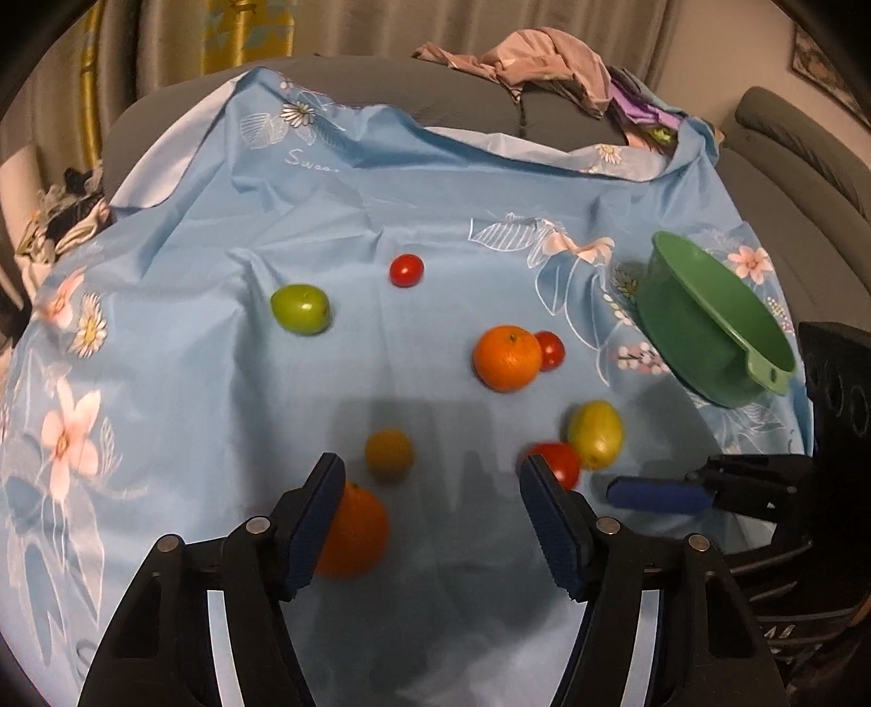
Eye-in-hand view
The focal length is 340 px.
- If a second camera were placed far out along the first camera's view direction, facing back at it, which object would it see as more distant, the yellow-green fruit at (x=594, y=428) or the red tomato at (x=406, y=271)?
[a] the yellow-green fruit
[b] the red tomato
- a
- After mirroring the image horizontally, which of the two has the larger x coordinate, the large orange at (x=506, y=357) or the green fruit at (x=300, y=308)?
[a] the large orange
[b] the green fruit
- b
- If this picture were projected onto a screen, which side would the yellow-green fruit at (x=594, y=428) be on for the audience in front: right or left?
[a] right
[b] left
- a
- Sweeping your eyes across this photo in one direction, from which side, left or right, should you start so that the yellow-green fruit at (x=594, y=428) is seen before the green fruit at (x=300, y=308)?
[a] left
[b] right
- b
